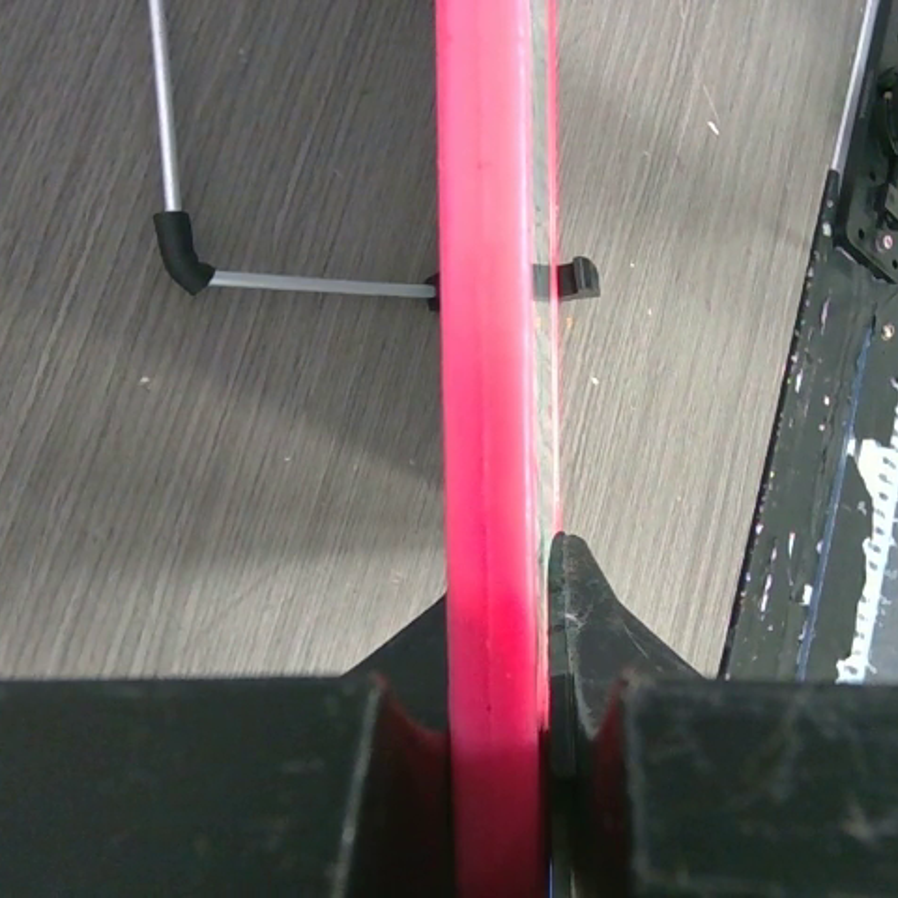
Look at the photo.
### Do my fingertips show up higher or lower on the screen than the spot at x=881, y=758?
higher

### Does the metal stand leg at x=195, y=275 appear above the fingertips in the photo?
yes

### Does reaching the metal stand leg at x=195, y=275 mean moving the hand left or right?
left

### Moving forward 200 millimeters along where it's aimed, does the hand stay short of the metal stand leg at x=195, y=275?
no

